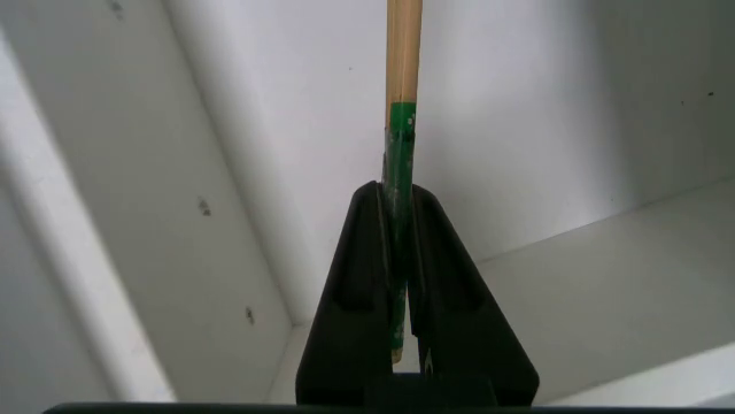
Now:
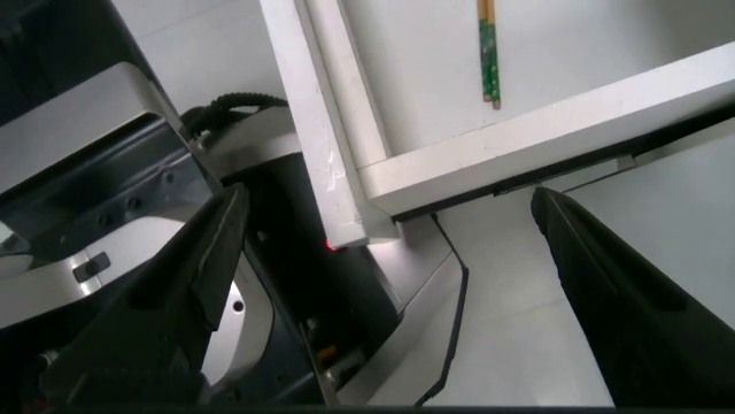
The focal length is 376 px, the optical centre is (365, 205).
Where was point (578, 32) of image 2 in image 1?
[510, 133]
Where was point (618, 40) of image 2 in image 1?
[555, 146]
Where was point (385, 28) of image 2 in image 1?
[260, 112]
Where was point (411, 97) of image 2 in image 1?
[302, 212]
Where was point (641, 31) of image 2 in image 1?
[581, 136]
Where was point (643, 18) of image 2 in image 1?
[585, 120]
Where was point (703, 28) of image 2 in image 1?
[645, 140]
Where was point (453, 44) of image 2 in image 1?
[354, 140]
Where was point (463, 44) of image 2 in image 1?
[368, 141]
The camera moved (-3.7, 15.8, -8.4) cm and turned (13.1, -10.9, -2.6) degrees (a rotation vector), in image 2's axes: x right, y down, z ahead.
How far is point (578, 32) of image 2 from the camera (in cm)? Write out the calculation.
Match in image 1: (510, 133)
Lens distortion: small
Corrected for the turn = (510, 133) rotated by (-13.1, 10.9, 2.6) degrees = (598, 226)
Parallax in y = 226 - 32 = 194 px
Pixels from centre = 226 - 205 = 21 px
Depth = (focal length × move down - pixels from centre × move ahead) / parallax = (376 × 15.8 - 21 × (-8.4)) / 194 = (5940.8 - (-176.4)) / 194 = 6117.2 / 194 = 31.5 cm
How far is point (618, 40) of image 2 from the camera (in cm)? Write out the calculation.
Match in image 1: (555, 146)
Lens distortion: small
Corrected for the turn = (555, 146) rotated by (-13.1, 10.9, 2.6) degrees = (655, 242)
Parallax in y = 242 - 40 = 202 px
Pixels from centre = 242 - 205 = 37 px
Depth = (focal length × move down - pixels from centre × move ahead) / parallax = (376 × 15.8 - 37 × (-8.4)) / 202 = (5940.8 - (-310.8)) / 202 = 6251.6 / 202 = 30.9 cm
